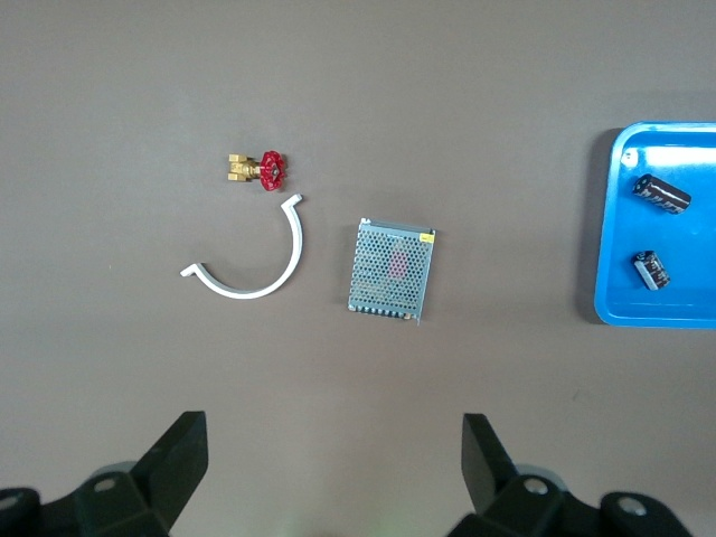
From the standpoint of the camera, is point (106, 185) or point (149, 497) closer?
point (149, 497)

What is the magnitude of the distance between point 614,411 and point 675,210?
0.294 meters

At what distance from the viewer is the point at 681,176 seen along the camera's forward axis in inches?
22.25

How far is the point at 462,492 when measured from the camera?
0.663m

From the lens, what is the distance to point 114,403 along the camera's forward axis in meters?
0.664

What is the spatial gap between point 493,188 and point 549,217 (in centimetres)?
8.6

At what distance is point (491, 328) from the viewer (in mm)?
617

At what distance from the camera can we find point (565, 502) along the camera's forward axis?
10.1 centimetres

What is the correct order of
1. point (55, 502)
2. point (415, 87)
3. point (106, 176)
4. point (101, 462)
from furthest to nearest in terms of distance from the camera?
point (101, 462) → point (106, 176) → point (415, 87) → point (55, 502)

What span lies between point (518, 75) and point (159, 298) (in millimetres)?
583

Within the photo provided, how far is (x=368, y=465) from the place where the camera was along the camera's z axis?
2.175ft

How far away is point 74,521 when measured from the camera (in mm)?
97

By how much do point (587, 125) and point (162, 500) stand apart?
2.041 feet

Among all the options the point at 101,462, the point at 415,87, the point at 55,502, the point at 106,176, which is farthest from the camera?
the point at 101,462

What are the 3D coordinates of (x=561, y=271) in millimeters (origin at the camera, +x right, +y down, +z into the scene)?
(276, -3, 598)

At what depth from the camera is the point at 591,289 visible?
60.0 cm

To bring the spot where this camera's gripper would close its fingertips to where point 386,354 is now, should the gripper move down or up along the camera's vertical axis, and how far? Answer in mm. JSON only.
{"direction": "down", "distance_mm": 55}

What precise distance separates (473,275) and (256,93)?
38.4 centimetres

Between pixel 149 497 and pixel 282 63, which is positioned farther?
pixel 282 63

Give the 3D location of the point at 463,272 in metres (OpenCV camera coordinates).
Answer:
(0.142, -0.001, 0.605)

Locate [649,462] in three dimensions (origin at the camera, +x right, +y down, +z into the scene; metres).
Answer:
(0.428, 0.282, 0.639)

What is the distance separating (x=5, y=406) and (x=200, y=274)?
40.0 cm

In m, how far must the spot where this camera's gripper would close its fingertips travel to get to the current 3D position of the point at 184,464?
0.055

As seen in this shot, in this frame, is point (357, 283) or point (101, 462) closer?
point (357, 283)

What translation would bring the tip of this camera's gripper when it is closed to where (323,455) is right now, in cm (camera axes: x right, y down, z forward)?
(-4.8, 21.8, 50.0)

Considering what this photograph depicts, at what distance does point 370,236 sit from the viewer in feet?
1.859

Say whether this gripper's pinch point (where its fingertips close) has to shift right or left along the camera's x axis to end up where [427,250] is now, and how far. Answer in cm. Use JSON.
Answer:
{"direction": "right", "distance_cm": 9.6}
